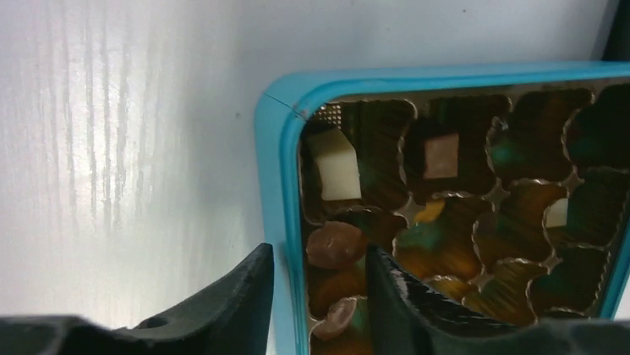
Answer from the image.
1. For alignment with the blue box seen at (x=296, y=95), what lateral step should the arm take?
0.7 cm to the left
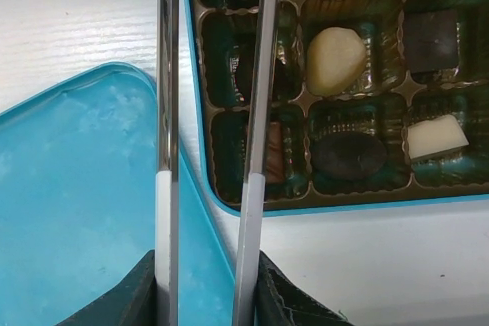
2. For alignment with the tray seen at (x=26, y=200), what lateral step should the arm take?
11.3 cm to the left
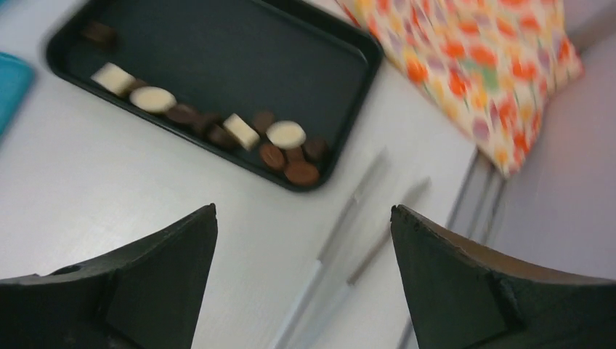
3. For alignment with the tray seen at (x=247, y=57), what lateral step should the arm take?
7.3 cm to the left
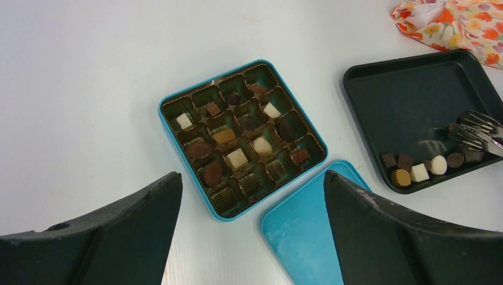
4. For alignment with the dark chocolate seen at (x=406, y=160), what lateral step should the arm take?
25.9 cm to the right
